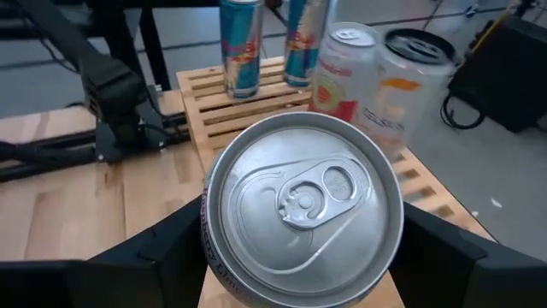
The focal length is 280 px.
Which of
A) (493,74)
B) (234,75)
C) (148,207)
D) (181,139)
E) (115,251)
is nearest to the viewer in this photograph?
(115,251)

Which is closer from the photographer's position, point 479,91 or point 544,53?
point 544,53

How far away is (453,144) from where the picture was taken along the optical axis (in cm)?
185.7

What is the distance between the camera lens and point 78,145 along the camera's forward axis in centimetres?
53.5

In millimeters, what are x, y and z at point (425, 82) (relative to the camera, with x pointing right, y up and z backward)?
(112, 53, -199)

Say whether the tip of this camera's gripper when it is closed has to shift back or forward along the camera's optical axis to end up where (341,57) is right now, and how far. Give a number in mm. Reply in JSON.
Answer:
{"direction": "forward", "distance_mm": 176}

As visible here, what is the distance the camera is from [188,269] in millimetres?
77

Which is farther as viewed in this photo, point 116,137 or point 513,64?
point 513,64

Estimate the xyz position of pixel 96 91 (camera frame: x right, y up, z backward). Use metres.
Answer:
(-0.268, 0.097, -0.423)

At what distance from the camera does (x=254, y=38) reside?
0.338 metres

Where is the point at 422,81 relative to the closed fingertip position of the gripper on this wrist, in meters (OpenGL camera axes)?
(0.100, 0.072, -0.090)

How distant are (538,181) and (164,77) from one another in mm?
2288

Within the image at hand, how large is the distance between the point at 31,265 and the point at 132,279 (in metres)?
0.020

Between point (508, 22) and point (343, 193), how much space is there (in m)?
2.413

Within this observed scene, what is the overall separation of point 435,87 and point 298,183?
18.2cm

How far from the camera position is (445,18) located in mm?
3293

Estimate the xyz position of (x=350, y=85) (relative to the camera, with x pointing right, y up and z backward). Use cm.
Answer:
(8.8, 7.6, -30.2)

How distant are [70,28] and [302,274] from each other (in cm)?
55.2

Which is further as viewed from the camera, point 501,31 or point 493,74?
point 493,74

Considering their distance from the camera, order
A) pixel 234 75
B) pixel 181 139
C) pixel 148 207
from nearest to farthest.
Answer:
pixel 234 75 < pixel 148 207 < pixel 181 139

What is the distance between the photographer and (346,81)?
0.983 feet

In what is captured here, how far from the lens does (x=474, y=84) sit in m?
2.025

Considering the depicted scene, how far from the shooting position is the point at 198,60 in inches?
89.40

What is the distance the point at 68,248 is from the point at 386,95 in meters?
0.478

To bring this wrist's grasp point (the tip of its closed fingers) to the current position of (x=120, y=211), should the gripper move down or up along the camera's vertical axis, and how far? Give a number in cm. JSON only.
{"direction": "down", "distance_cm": 7.5}

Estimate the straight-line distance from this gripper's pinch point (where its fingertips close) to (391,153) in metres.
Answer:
0.181

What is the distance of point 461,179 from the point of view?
166.0 cm
